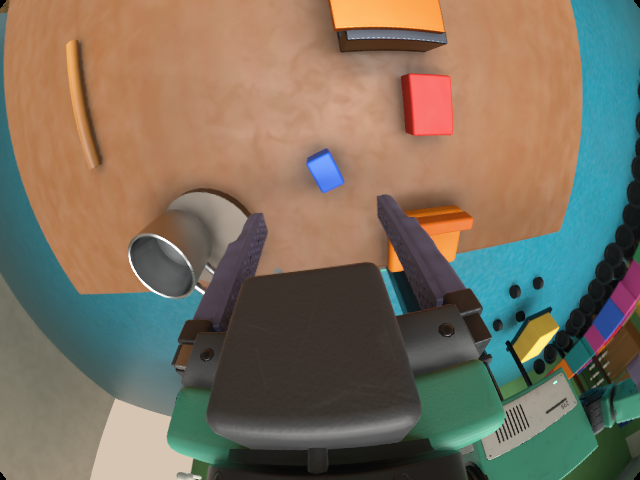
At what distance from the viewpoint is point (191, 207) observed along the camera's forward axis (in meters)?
0.275

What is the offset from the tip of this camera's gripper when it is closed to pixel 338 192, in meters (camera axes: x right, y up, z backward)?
(0.022, 0.040, -0.121)

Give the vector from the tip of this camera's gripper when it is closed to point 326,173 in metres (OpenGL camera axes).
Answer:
(0.006, 0.052, -0.078)

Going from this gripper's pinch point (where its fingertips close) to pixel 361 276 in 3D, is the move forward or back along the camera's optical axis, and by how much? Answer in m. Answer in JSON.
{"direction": "back", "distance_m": 0.121}

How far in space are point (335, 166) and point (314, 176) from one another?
0.025 m

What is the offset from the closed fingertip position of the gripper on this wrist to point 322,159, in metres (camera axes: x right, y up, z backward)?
(0.002, 0.065, -0.069)

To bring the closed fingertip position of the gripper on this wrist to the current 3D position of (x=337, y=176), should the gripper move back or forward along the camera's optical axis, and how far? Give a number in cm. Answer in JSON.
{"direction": "forward", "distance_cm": 8.0}

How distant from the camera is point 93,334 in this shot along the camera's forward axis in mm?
1992

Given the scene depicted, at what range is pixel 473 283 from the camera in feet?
5.046

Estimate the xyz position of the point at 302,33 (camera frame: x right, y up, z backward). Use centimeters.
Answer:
(-1.9, 22.1, -18.7)

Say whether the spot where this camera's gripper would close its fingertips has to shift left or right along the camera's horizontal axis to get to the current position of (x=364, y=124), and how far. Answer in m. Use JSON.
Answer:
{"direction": "right", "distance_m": 0.050}

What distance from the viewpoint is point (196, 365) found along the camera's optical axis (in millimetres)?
55

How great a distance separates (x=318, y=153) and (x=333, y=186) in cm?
4.1

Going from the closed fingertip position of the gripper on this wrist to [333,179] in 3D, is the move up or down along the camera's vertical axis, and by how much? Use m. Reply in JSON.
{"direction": "up", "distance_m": 0.046}

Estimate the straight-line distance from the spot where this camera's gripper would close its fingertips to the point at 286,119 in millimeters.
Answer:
141

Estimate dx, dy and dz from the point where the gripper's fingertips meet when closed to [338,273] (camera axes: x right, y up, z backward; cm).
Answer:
(0.3, -2.5, 11.9)

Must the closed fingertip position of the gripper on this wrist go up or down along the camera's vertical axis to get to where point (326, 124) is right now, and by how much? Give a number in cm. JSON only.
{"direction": "up", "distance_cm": 11.0}

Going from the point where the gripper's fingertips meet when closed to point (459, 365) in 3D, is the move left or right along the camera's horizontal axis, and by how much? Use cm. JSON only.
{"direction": "right", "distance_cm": 3.3}

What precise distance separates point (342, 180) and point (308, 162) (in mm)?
41

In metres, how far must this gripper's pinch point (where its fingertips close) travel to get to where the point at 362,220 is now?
0.153
